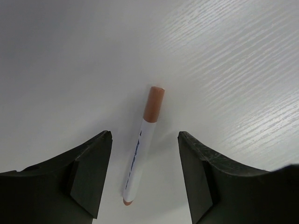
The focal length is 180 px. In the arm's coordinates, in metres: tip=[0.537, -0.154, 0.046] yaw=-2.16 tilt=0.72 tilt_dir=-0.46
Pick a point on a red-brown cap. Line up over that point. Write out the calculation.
Red-brown cap: pixel (154, 105)
Where the gripper would land: (146, 128)
Gap right in the image ~ 0.007 m
Gap up in the image ~ 0.023 m
Image right, in the arm's axes = (cos(yaw), sin(yaw)) = (cos(-2.16), sin(-2.16)) = (-0.556, -0.831)
Image up, in the arm's axes = (-sin(yaw), cos(yaw)) = (0.831, -0.556)
Move = gap right * image right + gap up * image up = 0.007 * (-0.556, -0.831) + 0.023 * (0.831, -0.556) = (0.015, -0.019) m
New position = tip + move = (0.537, -0.154) + (0.015, -0.019) = (0.552, -0.173) m
Distance to move = sqrt(0.015**2 + (-0.019)**2) = 0.024 m
Lined up to begin with (within 0.02 m)? 0.024 >= 0.02, so no
